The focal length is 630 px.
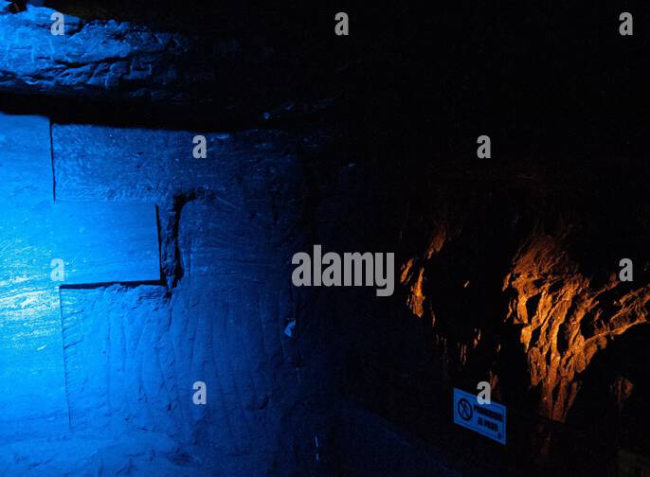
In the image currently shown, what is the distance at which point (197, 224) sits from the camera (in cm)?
526

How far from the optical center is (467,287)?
3605mm

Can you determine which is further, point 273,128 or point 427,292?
point 273,128

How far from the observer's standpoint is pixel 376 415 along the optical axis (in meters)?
4.85

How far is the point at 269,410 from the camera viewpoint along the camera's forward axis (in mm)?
5301

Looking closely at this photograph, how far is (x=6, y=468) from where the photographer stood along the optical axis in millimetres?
4363

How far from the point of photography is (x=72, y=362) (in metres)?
4.83

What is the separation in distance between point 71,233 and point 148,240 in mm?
555

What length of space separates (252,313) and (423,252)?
74.0 inches

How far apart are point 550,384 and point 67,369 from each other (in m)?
3.56

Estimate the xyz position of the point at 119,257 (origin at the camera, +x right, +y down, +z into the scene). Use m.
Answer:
(-1.58, 0.16, 4.95)

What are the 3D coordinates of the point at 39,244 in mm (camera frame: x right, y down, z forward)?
(-2086, 57, 4716)

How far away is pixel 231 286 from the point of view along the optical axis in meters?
5.32

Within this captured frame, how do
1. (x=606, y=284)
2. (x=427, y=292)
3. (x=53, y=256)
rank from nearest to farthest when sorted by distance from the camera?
(x=606, y=284) → (x=427, y=292) → (x=53, y=256)

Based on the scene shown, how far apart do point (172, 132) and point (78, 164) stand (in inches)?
30.5

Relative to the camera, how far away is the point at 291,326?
17.9 feet

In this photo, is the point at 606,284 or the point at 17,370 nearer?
the point at 606,284

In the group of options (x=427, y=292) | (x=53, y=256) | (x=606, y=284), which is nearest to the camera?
(x=606, y=284)

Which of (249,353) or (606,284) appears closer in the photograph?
(606,284)

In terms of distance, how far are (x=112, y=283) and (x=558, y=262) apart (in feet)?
11.1

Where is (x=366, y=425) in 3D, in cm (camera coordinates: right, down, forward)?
(33, 149, 488)

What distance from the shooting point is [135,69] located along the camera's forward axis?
491 centimetres

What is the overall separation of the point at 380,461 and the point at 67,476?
2.28m
